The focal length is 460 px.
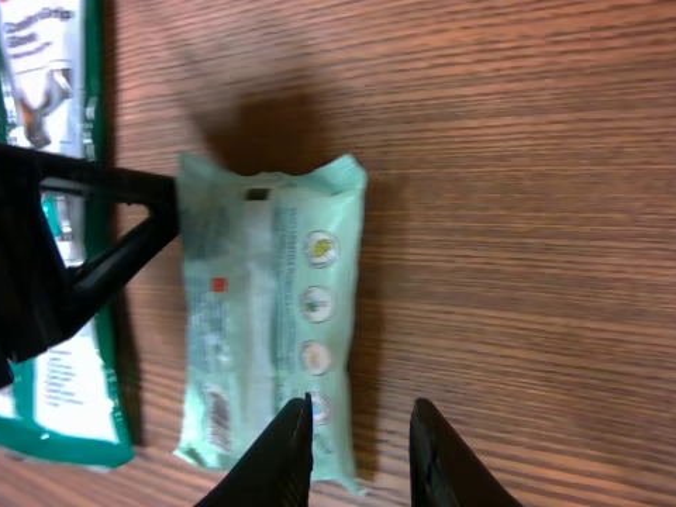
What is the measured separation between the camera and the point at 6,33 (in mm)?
241

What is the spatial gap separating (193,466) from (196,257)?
0.386ft

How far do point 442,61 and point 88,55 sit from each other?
0.560 feet

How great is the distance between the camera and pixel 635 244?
5.23 inches

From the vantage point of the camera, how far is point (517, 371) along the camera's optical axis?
15.2 centimetres

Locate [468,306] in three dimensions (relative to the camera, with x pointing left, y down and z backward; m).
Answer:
(-0.046, 0.019, -0.158)

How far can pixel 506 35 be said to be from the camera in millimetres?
144

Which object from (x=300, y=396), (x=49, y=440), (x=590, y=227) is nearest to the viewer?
(x=590, y=227)

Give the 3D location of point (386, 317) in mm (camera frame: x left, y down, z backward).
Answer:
(-19, 24, -173)

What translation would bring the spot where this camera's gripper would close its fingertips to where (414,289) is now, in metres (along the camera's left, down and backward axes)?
(-0.024, -0.022, -0.072)

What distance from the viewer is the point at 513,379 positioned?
153 mm

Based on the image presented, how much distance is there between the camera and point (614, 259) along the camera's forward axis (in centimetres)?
13.6

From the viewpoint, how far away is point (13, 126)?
25.1 cm

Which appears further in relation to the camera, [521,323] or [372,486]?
[372,486]

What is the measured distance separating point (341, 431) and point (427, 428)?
0.100 m

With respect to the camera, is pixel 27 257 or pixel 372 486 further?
pixel 372 486

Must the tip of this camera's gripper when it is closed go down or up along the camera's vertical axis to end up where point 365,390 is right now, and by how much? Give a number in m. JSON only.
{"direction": "down", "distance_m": 0.020}

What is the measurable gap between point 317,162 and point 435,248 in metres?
0.058

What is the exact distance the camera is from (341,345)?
0.535 ft

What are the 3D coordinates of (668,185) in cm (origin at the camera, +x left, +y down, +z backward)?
(-9.7, -2.0, -12.8)

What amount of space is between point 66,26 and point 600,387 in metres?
0.270

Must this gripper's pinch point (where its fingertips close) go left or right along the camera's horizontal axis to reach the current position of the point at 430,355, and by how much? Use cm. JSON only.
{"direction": "right", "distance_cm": 3.0}

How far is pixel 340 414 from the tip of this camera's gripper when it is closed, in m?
0.076

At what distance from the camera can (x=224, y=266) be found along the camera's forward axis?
0.563 ft

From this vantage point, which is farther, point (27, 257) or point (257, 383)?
point (257, 383)

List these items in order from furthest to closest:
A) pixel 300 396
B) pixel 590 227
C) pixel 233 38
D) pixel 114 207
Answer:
pixel 114 207, pixel 233 38, pixel 300 396, pixel 590 227

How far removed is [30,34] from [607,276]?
0.279m
